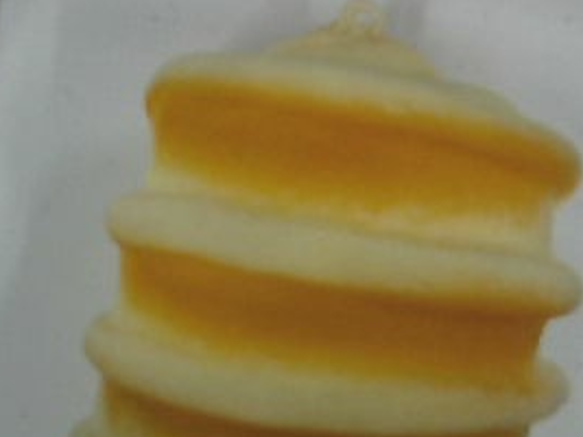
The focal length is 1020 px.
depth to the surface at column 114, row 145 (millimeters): 153
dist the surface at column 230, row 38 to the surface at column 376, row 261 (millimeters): 51
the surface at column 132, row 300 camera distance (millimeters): 128
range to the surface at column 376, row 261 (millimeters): 118
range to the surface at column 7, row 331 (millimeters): 155
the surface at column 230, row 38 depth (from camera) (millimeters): 153
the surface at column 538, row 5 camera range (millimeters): 157
